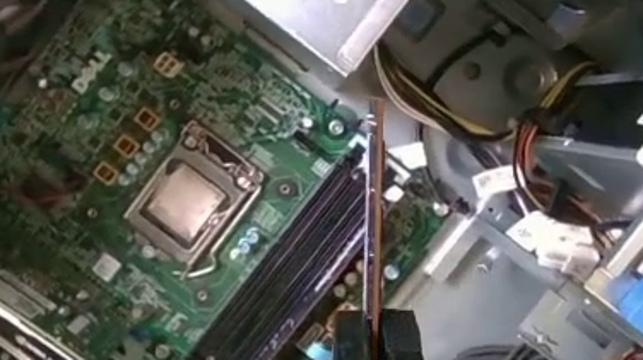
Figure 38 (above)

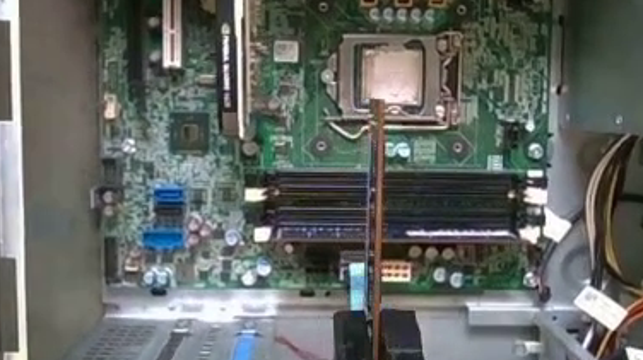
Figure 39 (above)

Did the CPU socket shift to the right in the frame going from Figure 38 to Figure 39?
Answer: yes
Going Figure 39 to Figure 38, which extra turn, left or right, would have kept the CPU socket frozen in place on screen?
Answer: left
